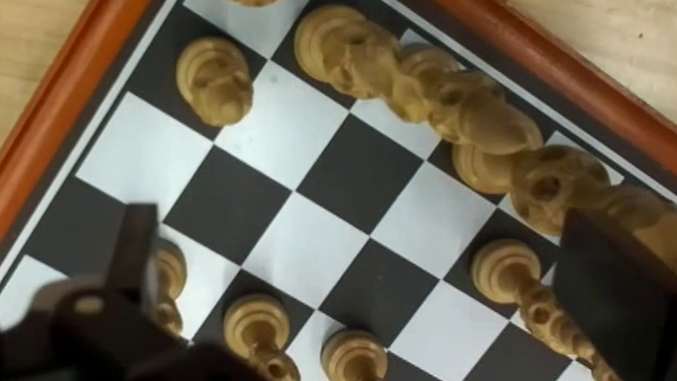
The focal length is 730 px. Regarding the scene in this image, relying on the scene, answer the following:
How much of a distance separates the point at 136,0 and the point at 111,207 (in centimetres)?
8.3

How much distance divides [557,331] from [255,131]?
0.134m

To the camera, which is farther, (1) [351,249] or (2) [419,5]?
(1) [351,249]

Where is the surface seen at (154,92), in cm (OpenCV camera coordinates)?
(-7.1, -3.8, 27.4)

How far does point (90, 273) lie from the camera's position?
0.290 m

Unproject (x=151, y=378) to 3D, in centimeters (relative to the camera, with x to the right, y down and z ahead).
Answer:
(-2.3, 2.3, 8.9)

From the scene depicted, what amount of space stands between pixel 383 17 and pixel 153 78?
92mm

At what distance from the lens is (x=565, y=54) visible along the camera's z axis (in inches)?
12.47

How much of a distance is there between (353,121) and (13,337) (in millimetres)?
204

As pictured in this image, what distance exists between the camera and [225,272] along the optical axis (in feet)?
1.002

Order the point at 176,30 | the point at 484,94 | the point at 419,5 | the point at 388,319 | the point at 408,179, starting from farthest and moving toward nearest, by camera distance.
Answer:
1. the point at 388,319
2. the point at 408,179
3. the point at 419,5
4. the point at 176,30
5. the point at 484,94

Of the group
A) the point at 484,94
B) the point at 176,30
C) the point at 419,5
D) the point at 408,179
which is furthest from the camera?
the point at 408,179

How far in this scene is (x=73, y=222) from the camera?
28.2cm

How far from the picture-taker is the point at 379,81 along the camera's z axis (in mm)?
227

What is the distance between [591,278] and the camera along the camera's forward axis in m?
0.157

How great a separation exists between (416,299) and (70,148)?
162 millimetres

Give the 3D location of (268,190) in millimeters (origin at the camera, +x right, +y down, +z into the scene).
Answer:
(-29, 0, 298)

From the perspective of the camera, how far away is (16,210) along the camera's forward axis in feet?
0.914

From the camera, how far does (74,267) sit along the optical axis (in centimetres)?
28.9

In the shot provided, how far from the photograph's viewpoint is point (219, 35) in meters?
0.273

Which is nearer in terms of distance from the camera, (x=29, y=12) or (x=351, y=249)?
(x=29, y=12)

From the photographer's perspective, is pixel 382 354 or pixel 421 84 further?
pixel 382 354
